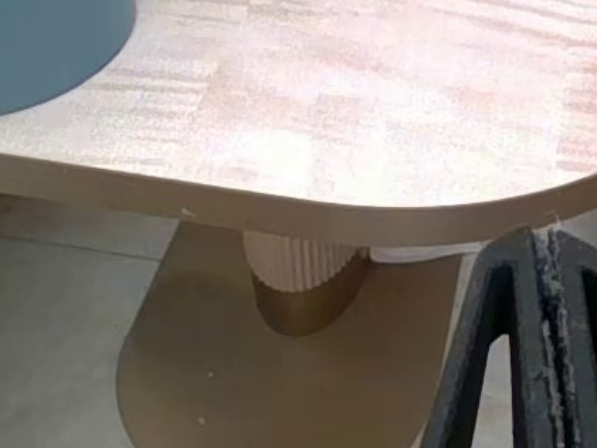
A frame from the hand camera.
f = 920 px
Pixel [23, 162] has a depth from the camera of 32.8 centimetres.
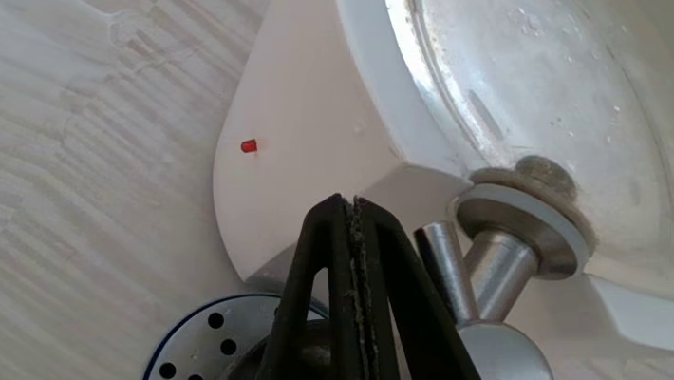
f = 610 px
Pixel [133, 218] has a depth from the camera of 34.1 centimetres.
